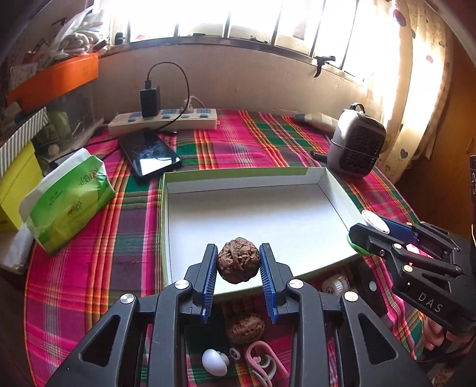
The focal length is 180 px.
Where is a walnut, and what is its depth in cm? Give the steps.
Position in the image: (238, 260)
Edges: (219, 273), (257, 248)
Size in pixels = sqrt((257 - 219)**2 + (273 - 248)**2) = 45 px
Real size ~ 2.7 cm
Distance from the camera = focal length * real size / size in pixels = 180 * 2.7 / 45 = 10.8 cm
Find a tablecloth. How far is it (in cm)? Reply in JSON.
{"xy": [238, 143], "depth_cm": 34.2}
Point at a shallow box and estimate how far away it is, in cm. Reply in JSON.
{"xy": [336, 190], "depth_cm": 24.6}
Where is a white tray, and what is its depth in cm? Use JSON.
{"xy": [268, 208], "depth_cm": 23.3}
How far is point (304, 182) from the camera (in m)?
0.275
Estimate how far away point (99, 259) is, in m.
0.150
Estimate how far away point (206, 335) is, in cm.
12.6
